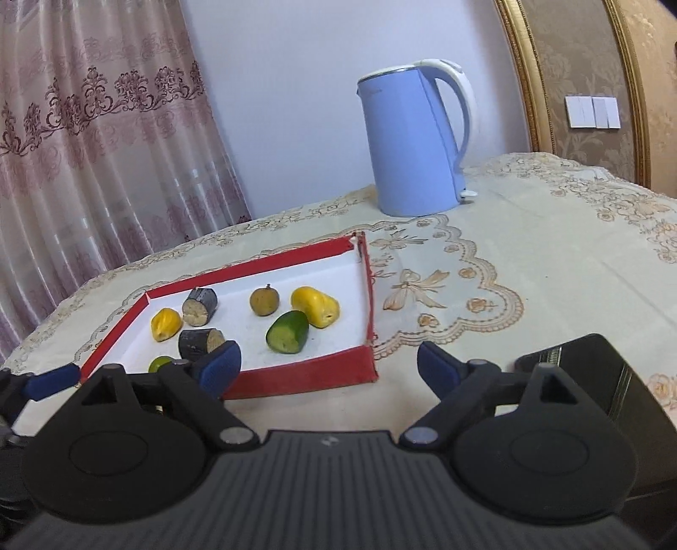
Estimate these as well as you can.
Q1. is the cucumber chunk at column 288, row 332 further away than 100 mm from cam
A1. yes

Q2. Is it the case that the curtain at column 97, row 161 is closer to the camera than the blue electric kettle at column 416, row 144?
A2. no

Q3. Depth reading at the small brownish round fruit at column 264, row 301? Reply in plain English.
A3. Roughly 317 mm from the viewpoint.

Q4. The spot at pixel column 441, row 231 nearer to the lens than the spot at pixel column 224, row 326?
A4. no

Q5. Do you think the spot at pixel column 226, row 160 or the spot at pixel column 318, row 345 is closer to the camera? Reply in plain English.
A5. That would be the spot at pixel column 318, row 345.

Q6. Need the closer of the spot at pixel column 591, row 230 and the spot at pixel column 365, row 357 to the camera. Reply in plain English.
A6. The spot at pixel column 365, row 357 is closest.

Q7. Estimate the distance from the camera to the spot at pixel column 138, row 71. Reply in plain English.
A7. 971 mm, roughly.

